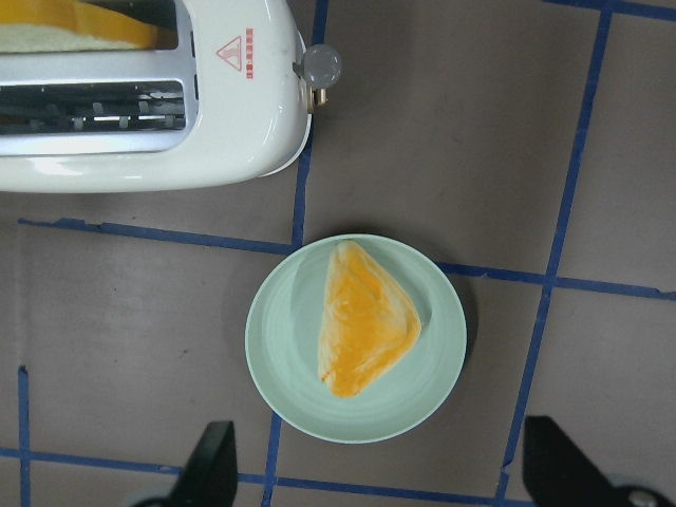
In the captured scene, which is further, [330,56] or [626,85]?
[626,85]

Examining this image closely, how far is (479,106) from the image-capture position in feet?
1.377

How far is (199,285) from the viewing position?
450mm

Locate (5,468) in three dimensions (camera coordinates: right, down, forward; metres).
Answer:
(-0.341, 0.220, 0.487)

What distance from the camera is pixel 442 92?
41.7 cm

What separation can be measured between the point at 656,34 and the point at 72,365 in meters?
0.603

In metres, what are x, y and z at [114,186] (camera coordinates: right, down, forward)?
(-0.131, -0.036, 0.278)

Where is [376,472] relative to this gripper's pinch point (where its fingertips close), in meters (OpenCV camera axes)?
(0.022, 0.165, 0.335)

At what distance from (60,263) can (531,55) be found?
1.489ft

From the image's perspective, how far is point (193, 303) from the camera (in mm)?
454

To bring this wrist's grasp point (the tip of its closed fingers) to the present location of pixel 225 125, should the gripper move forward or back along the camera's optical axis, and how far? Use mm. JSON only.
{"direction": "forward", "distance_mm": 106}

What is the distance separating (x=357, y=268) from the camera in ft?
1.343

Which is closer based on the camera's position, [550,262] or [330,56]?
[330,56]

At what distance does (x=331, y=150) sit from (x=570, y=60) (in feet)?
0.712

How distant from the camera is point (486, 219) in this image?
441 millimetres

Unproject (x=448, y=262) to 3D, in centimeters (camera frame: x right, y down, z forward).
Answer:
(9.6, 1.1, 44.9)

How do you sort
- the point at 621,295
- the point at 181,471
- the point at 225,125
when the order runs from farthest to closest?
1. the point at 181,471
2. the point at 621,295
3. the point at 225,125

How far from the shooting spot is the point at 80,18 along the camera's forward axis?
0.215 m

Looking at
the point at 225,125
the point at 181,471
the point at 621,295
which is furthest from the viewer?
the point at 181,471

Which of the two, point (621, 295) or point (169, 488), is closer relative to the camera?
point (621, 295)

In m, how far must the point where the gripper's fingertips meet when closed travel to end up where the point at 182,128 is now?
0.199

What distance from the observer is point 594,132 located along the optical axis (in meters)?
0.426

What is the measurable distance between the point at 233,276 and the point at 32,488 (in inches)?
12.22

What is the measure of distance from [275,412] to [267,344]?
0.253ft

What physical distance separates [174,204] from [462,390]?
0.322 m

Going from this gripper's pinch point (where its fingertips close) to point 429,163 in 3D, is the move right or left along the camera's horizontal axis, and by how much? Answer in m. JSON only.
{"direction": "right", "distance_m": 0.064}

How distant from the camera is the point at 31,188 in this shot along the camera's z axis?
0.911ft
